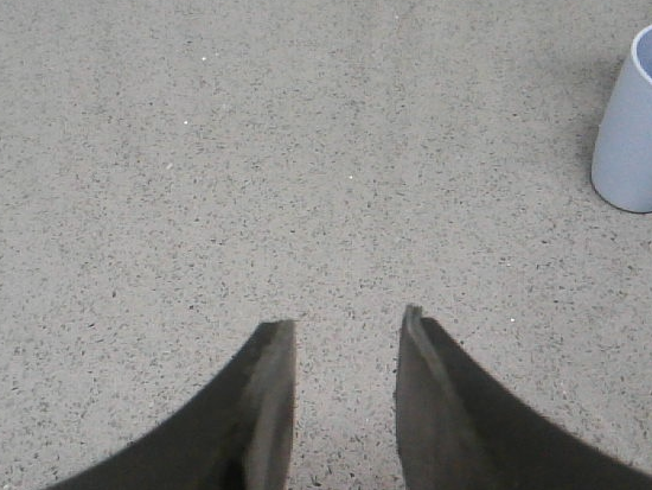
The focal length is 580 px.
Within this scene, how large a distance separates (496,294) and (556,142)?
143 millimetres

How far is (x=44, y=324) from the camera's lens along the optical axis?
0.35m

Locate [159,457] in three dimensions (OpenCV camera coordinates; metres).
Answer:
(-0.020, 0.025, 0.071)

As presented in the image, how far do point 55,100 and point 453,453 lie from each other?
46.1 cm

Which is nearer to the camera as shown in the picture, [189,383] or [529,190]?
[189,383]

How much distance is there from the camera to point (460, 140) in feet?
1.40

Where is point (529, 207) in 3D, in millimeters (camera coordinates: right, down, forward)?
(138, -26, 390)

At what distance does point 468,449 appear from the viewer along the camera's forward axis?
0.08 metres

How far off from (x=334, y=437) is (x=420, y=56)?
12.54 inches

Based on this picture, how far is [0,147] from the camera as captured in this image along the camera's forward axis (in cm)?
43.0

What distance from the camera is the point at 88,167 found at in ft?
1.37

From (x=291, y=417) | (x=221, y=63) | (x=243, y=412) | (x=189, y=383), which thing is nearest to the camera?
(x=243, y=412)

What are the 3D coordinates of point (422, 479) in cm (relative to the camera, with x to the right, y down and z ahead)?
(1.6, 3.9, 9.9)

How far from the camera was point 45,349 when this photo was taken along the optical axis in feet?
1.12

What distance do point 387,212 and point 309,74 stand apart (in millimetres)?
153

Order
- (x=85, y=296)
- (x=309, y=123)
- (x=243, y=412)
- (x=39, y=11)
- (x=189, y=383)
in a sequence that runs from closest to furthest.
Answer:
(x=243, y=412) → (x=189, y=383) → (x=85, y=296) → (x=309, y=123) → (x=39, y=11)

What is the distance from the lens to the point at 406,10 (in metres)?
0.52

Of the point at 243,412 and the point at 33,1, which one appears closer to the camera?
the point at 243,412

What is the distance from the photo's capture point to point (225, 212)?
1.289 ft

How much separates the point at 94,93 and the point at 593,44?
1.355 feet

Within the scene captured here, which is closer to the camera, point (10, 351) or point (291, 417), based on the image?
point (291, 417)

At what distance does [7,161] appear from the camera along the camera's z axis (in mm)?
422

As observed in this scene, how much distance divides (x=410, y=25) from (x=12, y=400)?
0.41m
